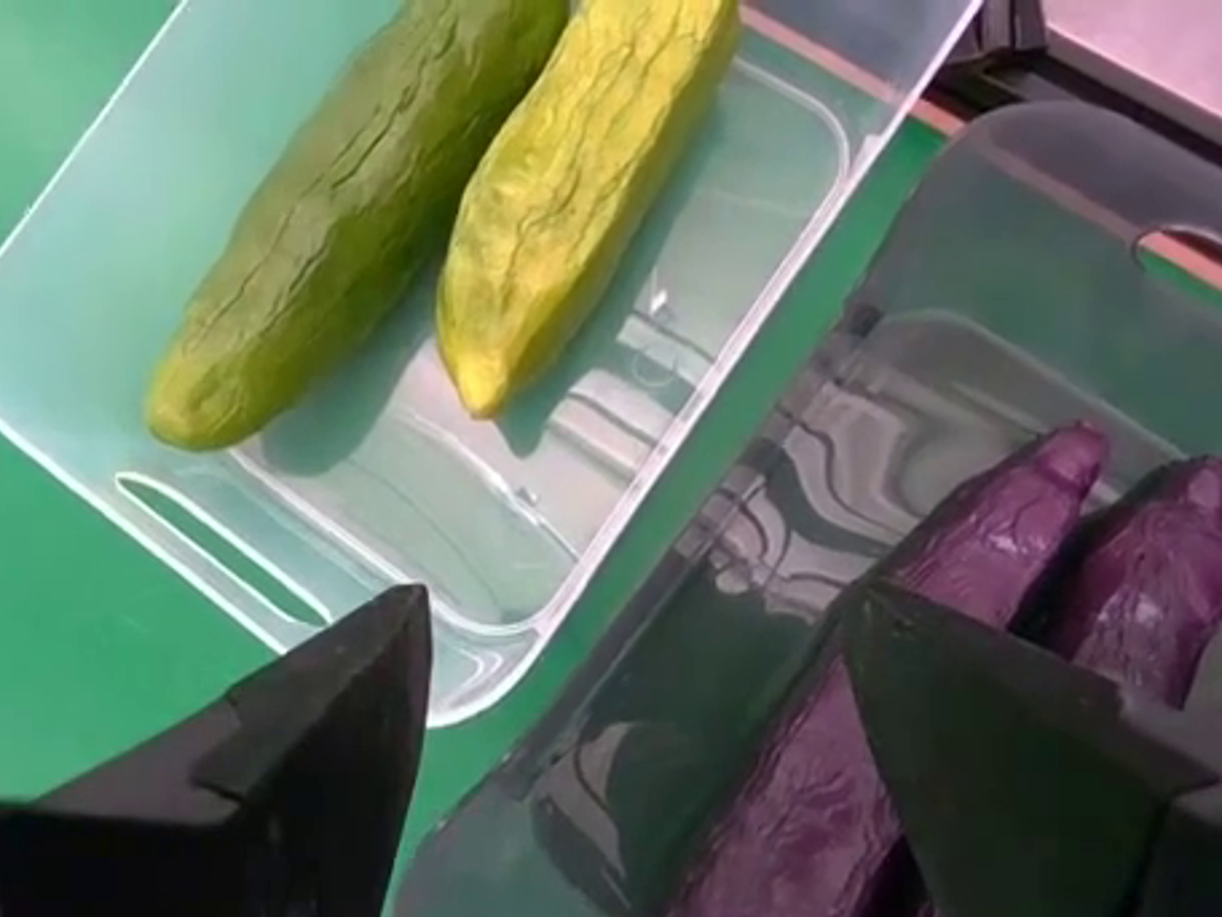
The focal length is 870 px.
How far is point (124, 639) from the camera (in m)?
0.250
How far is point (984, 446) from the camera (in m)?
0.221
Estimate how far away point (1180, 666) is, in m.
0.177
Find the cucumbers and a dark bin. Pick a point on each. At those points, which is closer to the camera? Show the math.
Cucumbers: at (371, 215), depth: about 21.3 cm
Dark bin: at (1215, 323), depth: about 17.0 cm
Compare the depths: 17.0 < 21.3
Closer to the camera: dark bin
